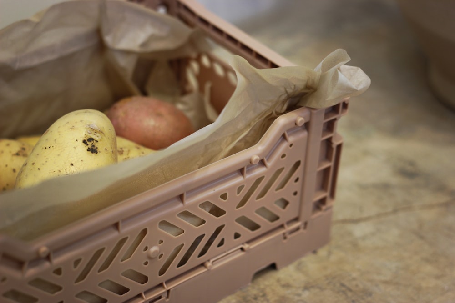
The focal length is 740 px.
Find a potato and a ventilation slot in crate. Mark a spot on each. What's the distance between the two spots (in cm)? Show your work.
Potato: pixel (71, 147), depth ~ 50.1 cm
Ventilation slot in crate: pixel (89, 265), depth ~ 48.1 cm
Gap in the image plane ~ 7.9 cm
Depth gap = 50.1 - 48.1 = 2.0 cm
Total distance = sqrt(gap in the image plane**2 + depth gap**2) = sqrt(7.9**2 + 2.0**2) = 8.1 cm
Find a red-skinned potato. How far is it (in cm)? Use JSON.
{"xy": [149, 121], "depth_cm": 59.9}
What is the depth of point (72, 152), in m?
0.499
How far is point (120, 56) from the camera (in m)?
0.639
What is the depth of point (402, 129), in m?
0.772
